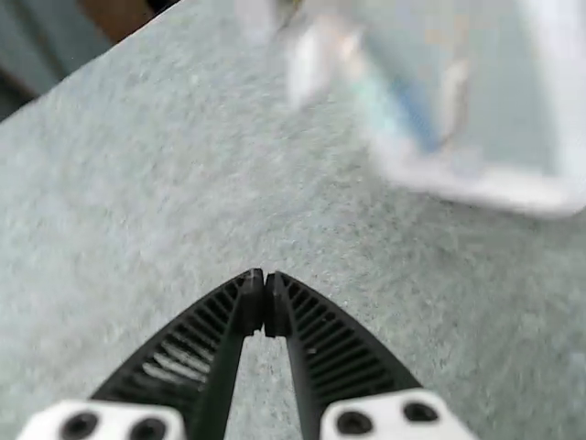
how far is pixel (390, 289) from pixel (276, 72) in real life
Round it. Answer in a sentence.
I get 21 centimetres.
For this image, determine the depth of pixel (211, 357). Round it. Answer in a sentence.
It's roughly 10 centimetres from the lens.
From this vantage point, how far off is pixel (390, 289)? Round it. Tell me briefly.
Close to 27 centimetres.
